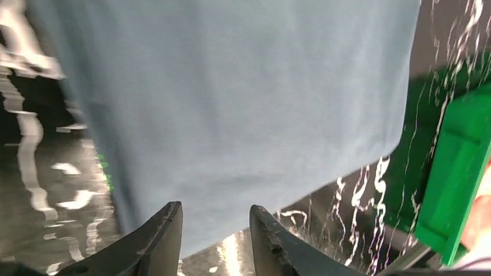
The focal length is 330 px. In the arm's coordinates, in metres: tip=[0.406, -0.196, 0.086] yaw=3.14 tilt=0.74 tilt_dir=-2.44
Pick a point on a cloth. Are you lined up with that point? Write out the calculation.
Cloth: pixel (232, 85)
Where the gripper would land, going straight down: (171, 177)
Error right in the picture ≈ 0.039 m
Error up in the picture ≈ 0.047 m
Picture right, in the arm's axes = (cos(yaw), sin(yaw)) = (cos(3.14), sin(3.14)) = (-1.000, 0.002)
Picture up, in the arm's axes = (-sin(yaw), cos(yaw)) = (-0.002, -1.000)
Move = error right * picture right + error up * picture up = 0.039 * (-1.000, 0.002) + 0.047 * (-0.002, -1.000) = (-0.039, -0.047) m
Target = tip + move = (0.406, -0.196) + (-0.039, -0.047) = (0.367, -0.243) m
Distance to move = sqrt((-0.039)^2 + (-0.047)^2) = 0.061 m
Lined up (within 0.02 m)? 0.061 >= 0.02, so no
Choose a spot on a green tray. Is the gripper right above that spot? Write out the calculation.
Green tray: pixel (463, 149)
Where the gripper would land, going straight down: (171, 177)
Error right in the picture ≈ 0.384 m
Error up in the picture ≈ -0.055 m (measured in the arm's xy plane; from this camera angle, the point appears above the landing spot)
Picture right, in the arm's axes = (cos(yaw), sin(yaw)) = (cos(3.14), sin(3.14)) = (-1.000, 0.002)
Picture up, in the arm's axes = (-sin(yaw), cos(yaw)) = (-0.002, -1.000)
Move = error right * picture right + error up * picture up = 0.384 * (-1.000, 0.002) + (-0.055) * (-0.002, -1.000) = (-0.384, 0.056) m
Target = tip + move = (0.406, -0.196) + (-0.384, 0.056) = (0.022, -0.140) m
Distance to move = sqrt((-0.384)^2 + 0.056^2) = 0.388 m
Lined up (within 0.02 m)? 0.388 >= 0.02, so no
